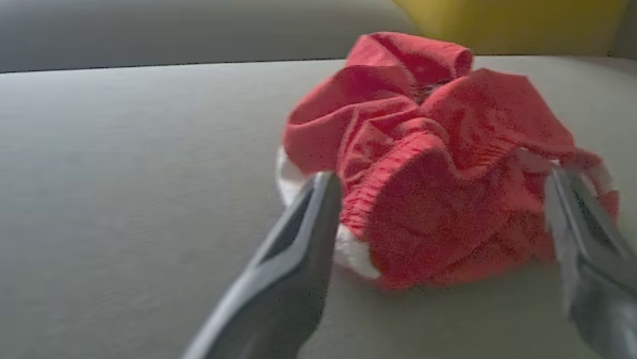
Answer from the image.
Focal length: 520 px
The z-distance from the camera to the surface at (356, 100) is 29.5 cm.
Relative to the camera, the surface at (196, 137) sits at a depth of 36.1 cm.
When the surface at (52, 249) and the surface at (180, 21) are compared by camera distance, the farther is the surface at (180, 21).
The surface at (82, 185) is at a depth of 31.5 cm.
